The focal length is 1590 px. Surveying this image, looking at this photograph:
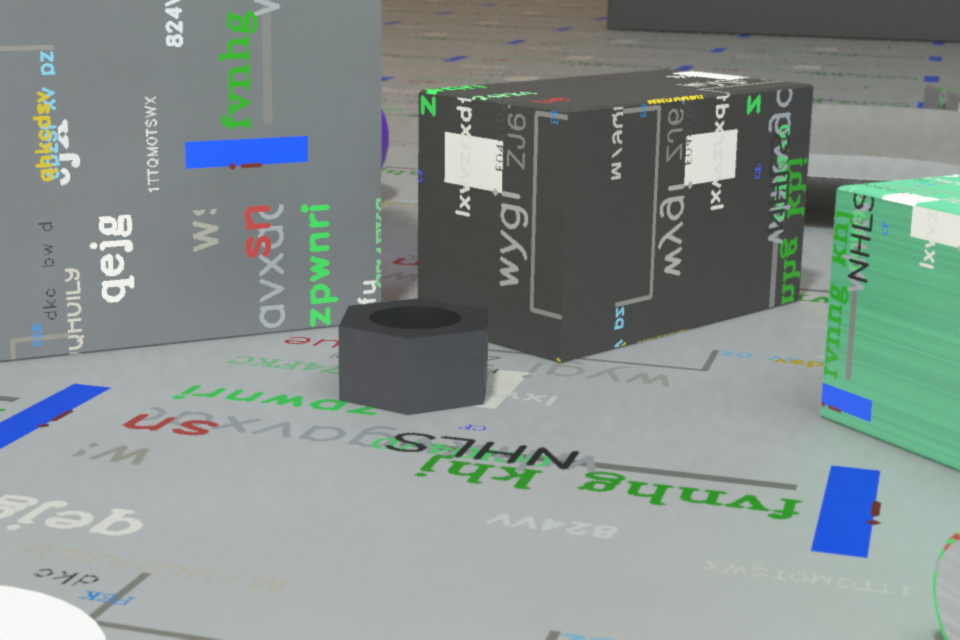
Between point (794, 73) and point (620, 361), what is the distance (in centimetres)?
90.8

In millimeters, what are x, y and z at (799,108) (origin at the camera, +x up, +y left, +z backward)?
(68, -103, -515)

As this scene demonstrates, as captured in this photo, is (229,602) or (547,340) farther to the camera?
(547,340)

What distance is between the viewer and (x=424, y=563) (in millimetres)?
317

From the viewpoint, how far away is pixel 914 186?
0.398 metres

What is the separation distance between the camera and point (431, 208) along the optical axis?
1.599 ft

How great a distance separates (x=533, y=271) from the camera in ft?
1.508

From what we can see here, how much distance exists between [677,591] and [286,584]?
7.5cm

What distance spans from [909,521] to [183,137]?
233 millimetres

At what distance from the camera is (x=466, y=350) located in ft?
1.354

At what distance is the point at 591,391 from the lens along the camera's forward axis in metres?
0.432

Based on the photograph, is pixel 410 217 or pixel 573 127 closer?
pixel 573 127

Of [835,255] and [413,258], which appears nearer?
[835,255]

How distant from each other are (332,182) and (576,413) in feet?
0.388

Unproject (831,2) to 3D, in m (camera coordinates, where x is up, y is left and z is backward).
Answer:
(0.336, -0.372, -1.683)

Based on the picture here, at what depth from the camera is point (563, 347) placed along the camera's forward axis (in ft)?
1.500

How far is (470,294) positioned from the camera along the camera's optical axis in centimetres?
48.1
